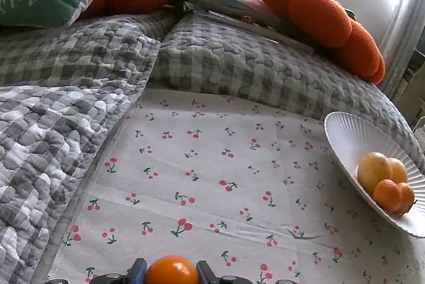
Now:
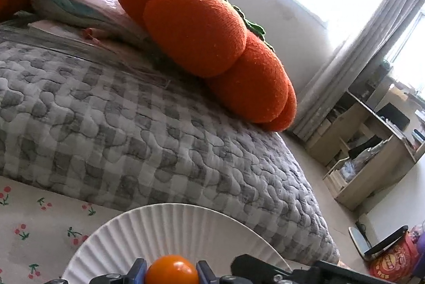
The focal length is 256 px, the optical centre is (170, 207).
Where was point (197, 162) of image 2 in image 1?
[347, 95]
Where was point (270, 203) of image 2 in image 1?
[385, 121]
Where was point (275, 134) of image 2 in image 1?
[373, 85]
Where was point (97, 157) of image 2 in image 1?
[303, 89]
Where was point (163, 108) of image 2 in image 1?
[320, 66]
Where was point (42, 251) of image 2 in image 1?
[292, 135]
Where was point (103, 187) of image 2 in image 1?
[307, 106]
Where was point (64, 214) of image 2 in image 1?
[293, 119]
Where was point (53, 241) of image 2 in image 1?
[294, 131]
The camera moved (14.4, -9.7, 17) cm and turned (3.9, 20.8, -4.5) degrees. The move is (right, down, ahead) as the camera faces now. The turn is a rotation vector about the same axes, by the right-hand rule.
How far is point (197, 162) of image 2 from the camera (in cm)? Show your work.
Match in image 1: (347, 95)
Lens distortion: too large to triangulate
Depth ≈ 23.8 cm
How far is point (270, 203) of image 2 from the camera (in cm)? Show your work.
Match in image 1: (385, 121)
Lens distortion: too large to triangulate
Depth ≈ 26.8 cm
